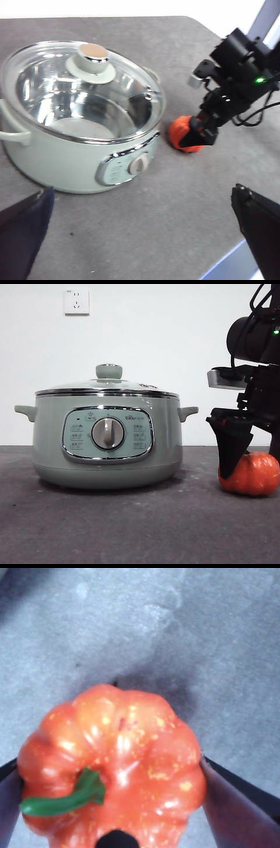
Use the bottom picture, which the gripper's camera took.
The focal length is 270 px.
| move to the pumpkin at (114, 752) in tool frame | 1 millimetre to the right / 21 millimetres up / 27 millimetres back. |
